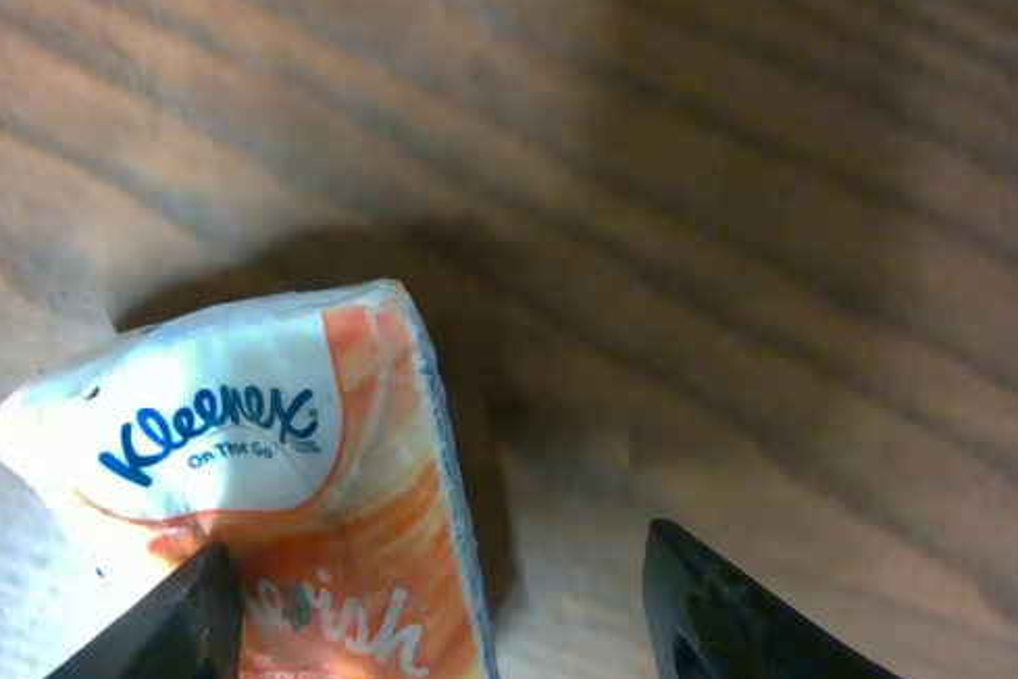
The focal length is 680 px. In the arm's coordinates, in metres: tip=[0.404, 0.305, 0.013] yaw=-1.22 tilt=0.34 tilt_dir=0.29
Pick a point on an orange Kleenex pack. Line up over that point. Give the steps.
Orange Kleenex pack: pixel (265, 455)
Where the gripper would land: (421, 594)
Error right in the picture ≈ -0.020 m
Error up in the picture ≈ 0.021 m
Picture right, in the arm's axes = (cos(yaw), sin(yaw)) = (cos(-1.22), sin(-1.22)) = (0.344, -0.939)
Picture up, in the arm's axes = (-sin(yaw), cos(yaw)) = (0.939, 0.344)
Move = error right * picture right + error up * picture up = -0.020 * (0.344, -0.939) + 0.021 * (0.939, 0.344) = (0.013, 0.026) m
Goal = tip + move = (0.404, 0.305) + (0.013, 0.026) = (0.417, 0.331) m
Distance to move = sqrt(0.013^2 + 0.026^2) = 0.029 m
Lined up before the move (within 0.02 m)? 0.029 >= 0.02, so no
